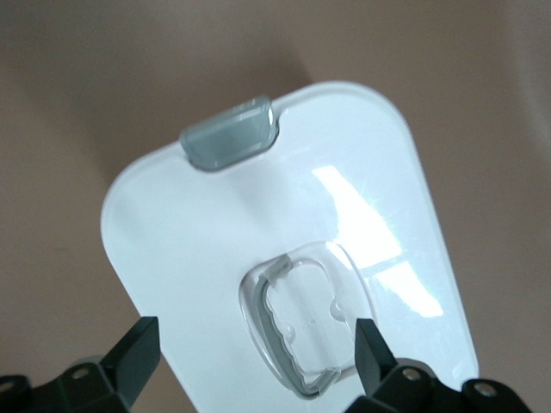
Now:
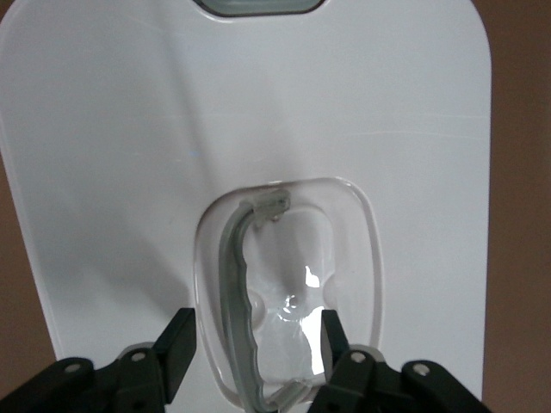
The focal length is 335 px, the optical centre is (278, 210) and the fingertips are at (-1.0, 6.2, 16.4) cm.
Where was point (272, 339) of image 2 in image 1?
[305, 347]
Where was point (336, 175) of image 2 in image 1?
[318, 239]
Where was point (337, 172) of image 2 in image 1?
[318, 236]
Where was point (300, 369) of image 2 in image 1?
[329, 361]
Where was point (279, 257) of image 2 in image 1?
[294, 298]
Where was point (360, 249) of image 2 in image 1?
[348, 277]
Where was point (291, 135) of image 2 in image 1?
[280, 225]
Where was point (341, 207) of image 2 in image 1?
[327, 255]
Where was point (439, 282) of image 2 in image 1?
[412, 282]
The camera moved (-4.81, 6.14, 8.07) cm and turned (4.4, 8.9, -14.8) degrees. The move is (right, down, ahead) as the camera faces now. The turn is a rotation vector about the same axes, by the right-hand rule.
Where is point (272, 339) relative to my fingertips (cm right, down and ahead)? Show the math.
Same point in image 1: (305, 347)
Lens distortion: small
Corrected for the turn = (305, 347) rotated by (-4.4, -8.9, 14.8) degrees = (212, 375)
Disparity in x = 212 - 272 = -60 px
Pixels from centre = 212 - 278 = -66 px
Depth = (focal length * move right - pixels from centre * move ahead) / disparity = (335 * (-4.81) - (-66) * 8.07) / (-60) = (-1611.35 - (-532.62)) / (-60) = -1078.73 / (-60) = 18.0 cm
Right of the camera = (x - centre x) * depth / focal length = (272 - 278) * 18.0 / 335 = -0.3 cm
Down from the camera = (y - centre y) * depth / focal length = (339 - 210) * 18.0 / 335 = 6.9 cm
Offset = (right, down, depth) - fingertips = (-0.3, 6.9, 18.0) - (-1.0, 6.2, 16.4) = (0.7, 0.7, 1.6) cm
Between the fingers? no
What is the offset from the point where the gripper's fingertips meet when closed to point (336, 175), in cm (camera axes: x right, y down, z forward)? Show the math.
Same point in image 1: (318, 239)
Lens distortion: small
Corrected for the turn = (318, 239) rotated by (-4.4, -8.9, 14.8) degrees = (254, 267)
Disparity in y = 267 - 175 = 92 px
Pixels from centre = 267 - 210 = 57 px
Depth = (focal length * move down - pixels from centre * move ahead) / disparity = (335 * 6.14 - 57 * 8.07) / 92 = (2056.9 - 459.99) / 92 = 1596.91 / 92 = 17.4 cm
Right of the camera = (x - centre x) * depth / focal length = (336 - 278) * 17.4 / 335 = 3.0 cm
Down from the camera = (y - centre y) * depth / focal length = (175 - 210) * 17.4 / 335 = -1.8 cm
Offset = (right, down, depth) - fingertips = (3.0, -1.8, 17.4) - (-1.0, 6.2, 16.4) = (4.0, -8.0, 1.0) cm
Between the fingers? no
